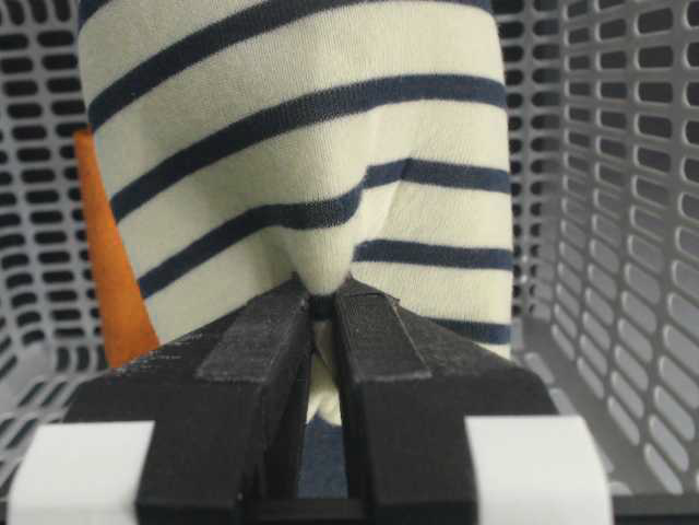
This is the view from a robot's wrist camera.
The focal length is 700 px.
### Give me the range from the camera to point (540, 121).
39.9 cm

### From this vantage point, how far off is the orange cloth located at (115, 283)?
35.1 cm

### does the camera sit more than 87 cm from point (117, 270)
no

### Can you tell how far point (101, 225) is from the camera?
34.5 cm

